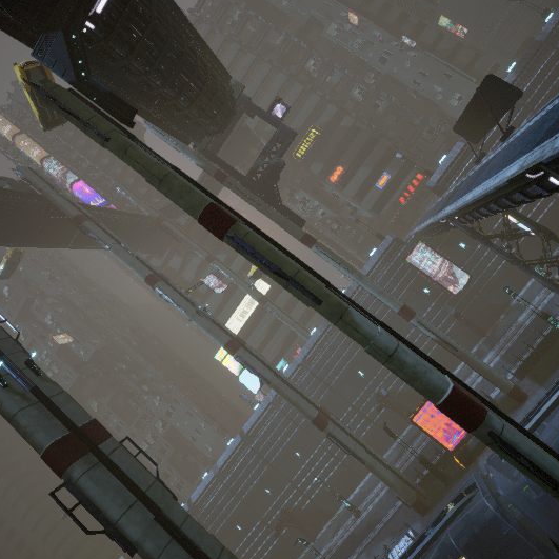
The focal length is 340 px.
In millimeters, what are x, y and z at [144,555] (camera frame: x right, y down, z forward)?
(-4466, 9204, 12170)

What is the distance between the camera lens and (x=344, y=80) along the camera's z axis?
49.1 metres

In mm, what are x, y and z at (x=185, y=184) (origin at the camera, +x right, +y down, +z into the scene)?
(-3030, -3130, 11039)

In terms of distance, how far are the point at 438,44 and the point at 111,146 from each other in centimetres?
5423

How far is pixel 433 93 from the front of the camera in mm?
45046

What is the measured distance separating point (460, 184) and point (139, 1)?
21920 mm

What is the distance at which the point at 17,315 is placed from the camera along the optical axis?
66.9 metres

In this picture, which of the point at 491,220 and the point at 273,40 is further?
the point at 273,40

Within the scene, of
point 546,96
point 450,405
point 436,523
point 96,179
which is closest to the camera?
point 450,405

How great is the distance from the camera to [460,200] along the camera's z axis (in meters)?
17.5

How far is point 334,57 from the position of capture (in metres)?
48.4

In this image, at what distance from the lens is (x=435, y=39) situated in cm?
4620

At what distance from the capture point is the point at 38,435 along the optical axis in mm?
13112

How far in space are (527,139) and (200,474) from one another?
67.6 metres

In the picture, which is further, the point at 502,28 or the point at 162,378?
the point at 162,378

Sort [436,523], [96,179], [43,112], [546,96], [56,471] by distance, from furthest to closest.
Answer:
[96,179] > [546,96] > [43,112] > [436,523] > [56,471]

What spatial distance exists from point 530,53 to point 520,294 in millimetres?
24741

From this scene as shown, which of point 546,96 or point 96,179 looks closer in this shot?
point 546,96

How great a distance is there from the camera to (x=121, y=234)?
146ft

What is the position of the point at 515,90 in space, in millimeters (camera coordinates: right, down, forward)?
(11774, -9460, 15600)

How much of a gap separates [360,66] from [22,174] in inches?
1757

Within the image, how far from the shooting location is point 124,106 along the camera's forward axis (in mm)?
12225

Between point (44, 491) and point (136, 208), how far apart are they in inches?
2406
